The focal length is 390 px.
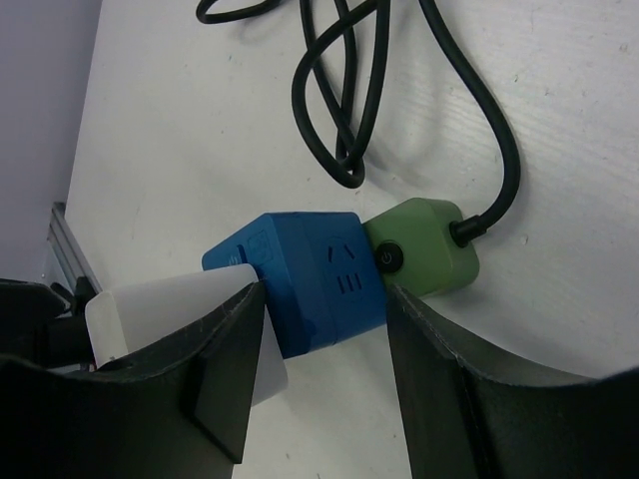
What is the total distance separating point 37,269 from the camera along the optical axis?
718 mm

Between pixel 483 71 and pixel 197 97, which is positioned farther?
pixel 197 97

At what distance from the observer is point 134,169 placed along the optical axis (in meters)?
0.47

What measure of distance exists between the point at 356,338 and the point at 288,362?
0.07 m

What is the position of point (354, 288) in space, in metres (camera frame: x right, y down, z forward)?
(0.012, 0.019, 0.177)

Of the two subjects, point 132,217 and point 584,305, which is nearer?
point 584,305

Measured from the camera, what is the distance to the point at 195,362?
7.8 cm

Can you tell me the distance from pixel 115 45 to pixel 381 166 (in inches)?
18.51

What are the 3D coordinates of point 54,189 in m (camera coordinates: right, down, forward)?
(-0.467, -0.097, 0.664)

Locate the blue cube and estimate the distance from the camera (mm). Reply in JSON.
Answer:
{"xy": [310, 274], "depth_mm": 159}

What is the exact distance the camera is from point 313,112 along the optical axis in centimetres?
27.1

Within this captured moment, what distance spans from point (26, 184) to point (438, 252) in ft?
2.35

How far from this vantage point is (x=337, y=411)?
0.26 m

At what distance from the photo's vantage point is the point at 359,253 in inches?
7.53

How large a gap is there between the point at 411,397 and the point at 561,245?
4.45 inches

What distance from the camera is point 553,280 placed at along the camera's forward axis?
0.17m

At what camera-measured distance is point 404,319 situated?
11.0 centimetres

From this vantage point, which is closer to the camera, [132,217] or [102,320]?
[102,320]
